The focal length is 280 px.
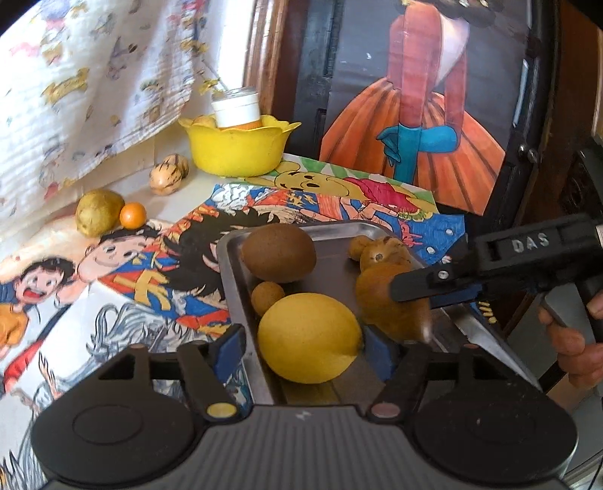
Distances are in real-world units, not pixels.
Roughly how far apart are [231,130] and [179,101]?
0.14m

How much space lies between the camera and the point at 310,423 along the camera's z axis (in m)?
0.06

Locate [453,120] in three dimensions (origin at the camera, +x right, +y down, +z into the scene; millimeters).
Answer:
(448, -421, 670)

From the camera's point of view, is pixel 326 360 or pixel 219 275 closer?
pixel 326 360

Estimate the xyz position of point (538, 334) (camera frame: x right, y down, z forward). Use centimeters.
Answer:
(68.1, 21.2, 57.5)

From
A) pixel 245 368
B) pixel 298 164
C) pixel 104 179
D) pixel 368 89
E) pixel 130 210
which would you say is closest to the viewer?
pixel 245 368

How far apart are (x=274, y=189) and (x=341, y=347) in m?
0.29

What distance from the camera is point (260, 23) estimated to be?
0.43 m

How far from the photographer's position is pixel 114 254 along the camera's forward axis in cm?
24.4

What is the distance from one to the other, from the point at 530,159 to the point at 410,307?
2.894 feet

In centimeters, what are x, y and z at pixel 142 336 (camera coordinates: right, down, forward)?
(-11.4, 5.3, 16.9)

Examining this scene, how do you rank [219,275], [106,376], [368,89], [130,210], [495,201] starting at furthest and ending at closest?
[495,201] → [368,89] → [130,210] → [219,275] → [106,376]

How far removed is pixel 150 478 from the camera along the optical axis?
34mm

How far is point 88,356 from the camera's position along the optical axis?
0.460 ft

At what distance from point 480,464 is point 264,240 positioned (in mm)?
215

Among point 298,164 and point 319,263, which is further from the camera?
point 298,164

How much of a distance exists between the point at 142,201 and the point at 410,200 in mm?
471

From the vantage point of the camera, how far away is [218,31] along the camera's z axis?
17.28 inches

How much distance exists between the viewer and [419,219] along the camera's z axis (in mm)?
356

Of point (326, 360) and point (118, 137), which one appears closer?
point (326, 360)

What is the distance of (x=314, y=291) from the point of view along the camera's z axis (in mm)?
244

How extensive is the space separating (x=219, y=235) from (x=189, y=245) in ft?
0.13

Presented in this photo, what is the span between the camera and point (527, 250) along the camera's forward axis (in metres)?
0.11
